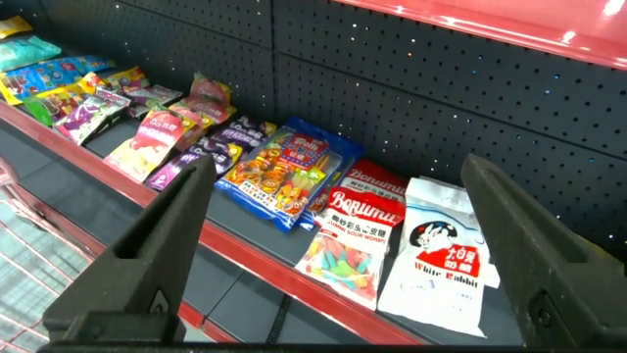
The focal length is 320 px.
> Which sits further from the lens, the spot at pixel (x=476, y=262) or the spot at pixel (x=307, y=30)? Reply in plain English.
Of the spot at pixel (x=307, y=30) and the spot at pixel (x=476, y=262), the camera is farther from the spot at pixel (x=307, y=30).
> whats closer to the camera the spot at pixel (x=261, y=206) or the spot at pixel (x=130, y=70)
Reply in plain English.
In the comparison between the spot at pixel (x=261, y=206) and the spot at pixel (x=130, y=70), the closer to the camera is the spot at pixel (x=261, y=206).
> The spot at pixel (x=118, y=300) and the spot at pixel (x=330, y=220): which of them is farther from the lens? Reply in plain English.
Of the spot at pixel (x=118, y=300) and the spot at pixel (x=330, y=220), the one with the larger depth is the spot at pixel (x=330, y=220).
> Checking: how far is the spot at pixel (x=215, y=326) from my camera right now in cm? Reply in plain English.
The depth at the spot at pixel (x=215, y=326) is 82.4 cm.
